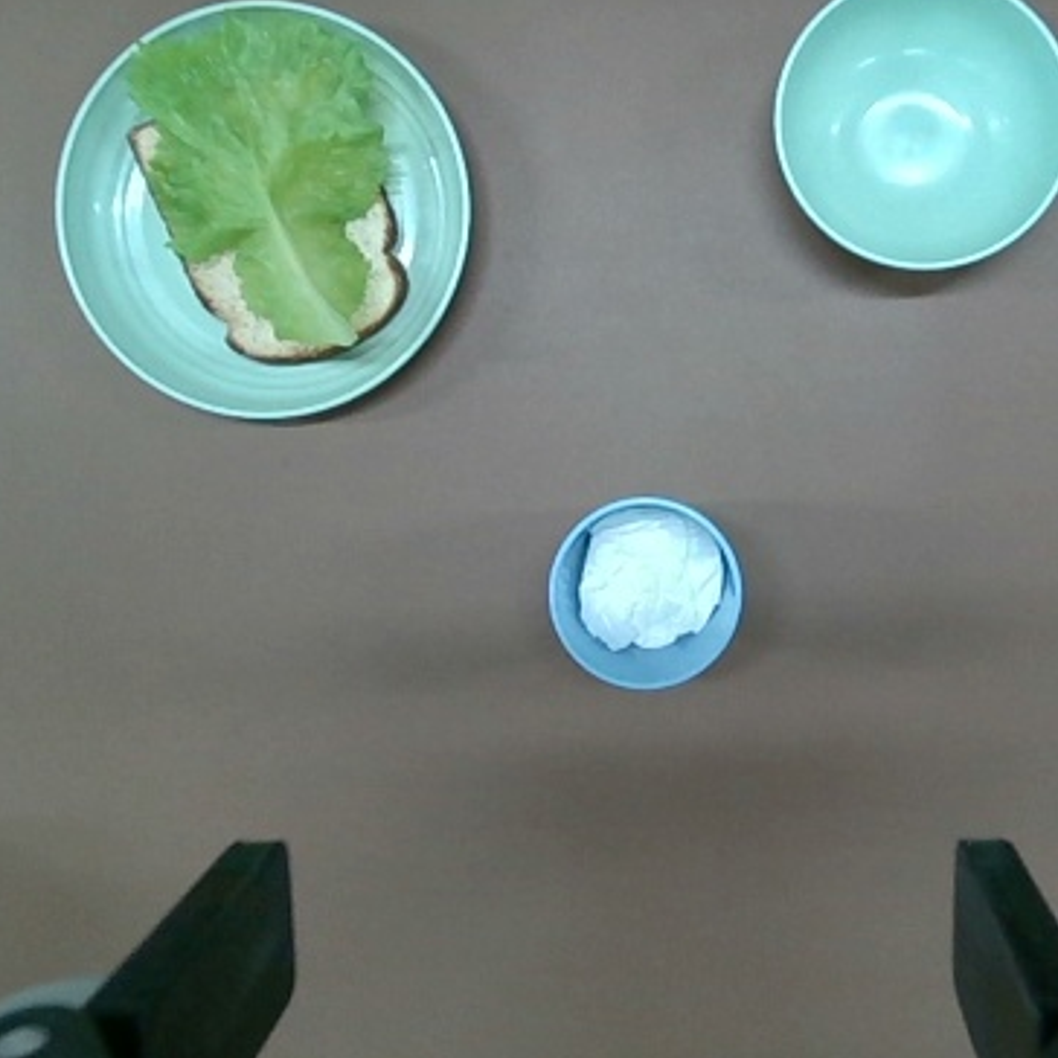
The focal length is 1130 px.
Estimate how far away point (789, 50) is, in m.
0.55
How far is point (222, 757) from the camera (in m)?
0.57
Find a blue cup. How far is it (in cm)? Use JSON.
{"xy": [667, 667], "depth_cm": 51.8}
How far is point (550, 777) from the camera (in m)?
0.57
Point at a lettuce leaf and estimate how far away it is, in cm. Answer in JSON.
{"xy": [260, 100], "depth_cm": 52.8}
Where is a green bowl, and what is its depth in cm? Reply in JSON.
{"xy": [925, 108], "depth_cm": 54.1}
